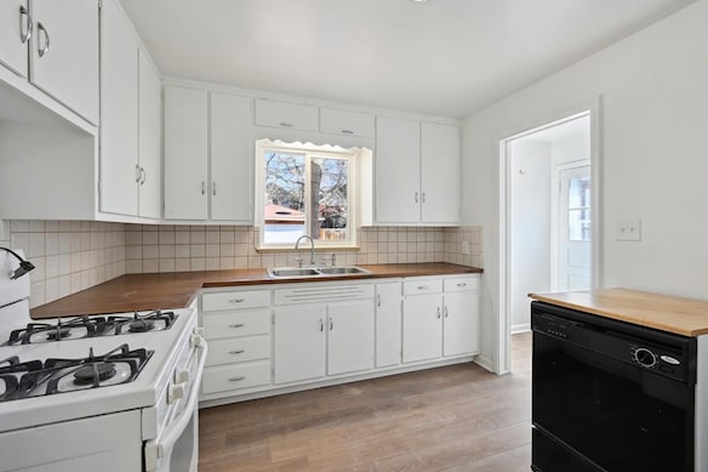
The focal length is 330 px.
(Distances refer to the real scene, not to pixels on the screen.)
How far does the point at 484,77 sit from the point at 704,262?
1.67 meters

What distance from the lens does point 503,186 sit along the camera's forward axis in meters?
2.79

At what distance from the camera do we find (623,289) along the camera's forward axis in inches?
73.2

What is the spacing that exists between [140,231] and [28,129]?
139cm

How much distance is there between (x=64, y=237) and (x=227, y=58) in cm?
138

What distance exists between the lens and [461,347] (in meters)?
2.98

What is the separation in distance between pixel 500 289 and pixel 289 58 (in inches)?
95.0

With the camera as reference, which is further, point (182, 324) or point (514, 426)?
point (514, 426)

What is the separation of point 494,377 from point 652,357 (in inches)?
69.6

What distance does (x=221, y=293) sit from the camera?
7.39 ft

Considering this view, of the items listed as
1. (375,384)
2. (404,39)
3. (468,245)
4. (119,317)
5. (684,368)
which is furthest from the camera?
(468,245)

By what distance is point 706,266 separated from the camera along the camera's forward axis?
5.06 ft

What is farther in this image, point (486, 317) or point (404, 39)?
point (486, 317)

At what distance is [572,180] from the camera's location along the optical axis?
3.90m

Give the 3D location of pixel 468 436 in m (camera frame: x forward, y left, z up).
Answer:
(1.99, -0.69, -1.20)

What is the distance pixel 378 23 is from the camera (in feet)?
5.64

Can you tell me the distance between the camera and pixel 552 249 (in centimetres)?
411

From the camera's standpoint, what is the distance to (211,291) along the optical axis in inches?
87.8

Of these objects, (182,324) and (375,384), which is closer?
(182,324)

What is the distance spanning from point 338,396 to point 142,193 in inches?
74.8

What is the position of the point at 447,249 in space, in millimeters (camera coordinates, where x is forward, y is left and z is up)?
(3528, -1011, -141)

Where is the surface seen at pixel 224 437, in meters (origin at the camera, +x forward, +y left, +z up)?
(1.98, 0.76, -1.19)

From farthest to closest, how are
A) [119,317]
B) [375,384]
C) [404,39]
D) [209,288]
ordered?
[375,384], [209,288], [404,39], [119,317]
